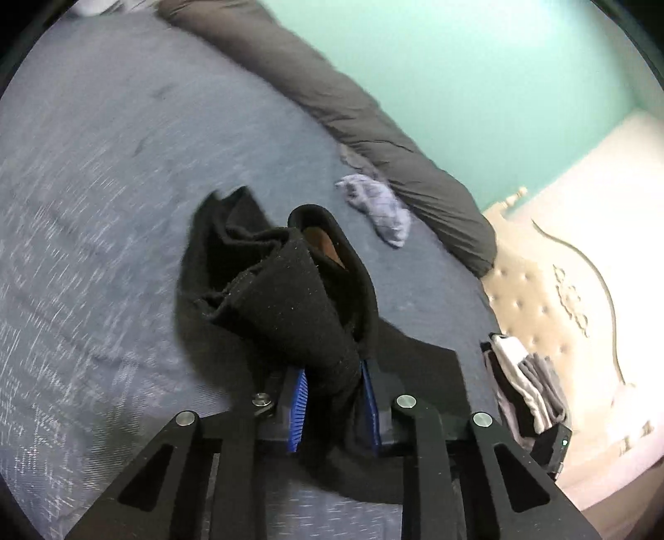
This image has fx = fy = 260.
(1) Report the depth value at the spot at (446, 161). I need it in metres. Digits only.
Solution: 1.076
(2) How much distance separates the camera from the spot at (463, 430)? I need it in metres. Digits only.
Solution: 0.066
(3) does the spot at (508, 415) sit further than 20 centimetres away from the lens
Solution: Yes.
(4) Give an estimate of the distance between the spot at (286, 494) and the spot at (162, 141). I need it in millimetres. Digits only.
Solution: 372
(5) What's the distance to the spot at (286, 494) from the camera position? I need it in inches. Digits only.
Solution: 5.8
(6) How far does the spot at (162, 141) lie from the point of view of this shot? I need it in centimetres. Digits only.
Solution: 21.6
